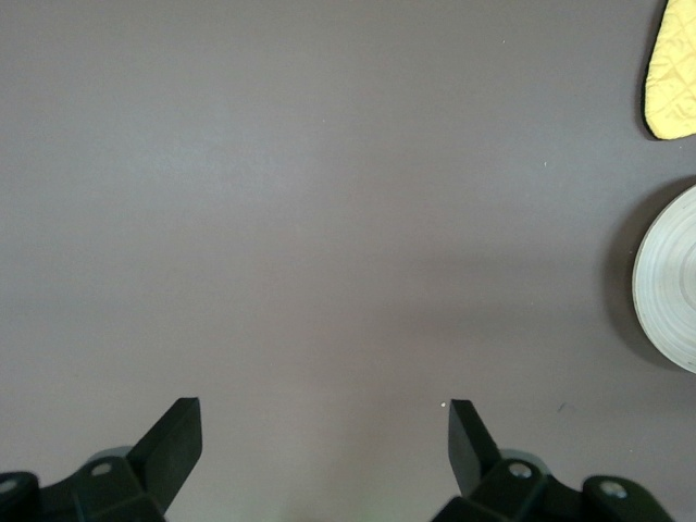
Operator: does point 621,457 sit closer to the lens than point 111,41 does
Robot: No
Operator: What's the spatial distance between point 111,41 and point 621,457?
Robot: 39.2 inches
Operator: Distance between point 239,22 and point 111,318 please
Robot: 18.6 inches
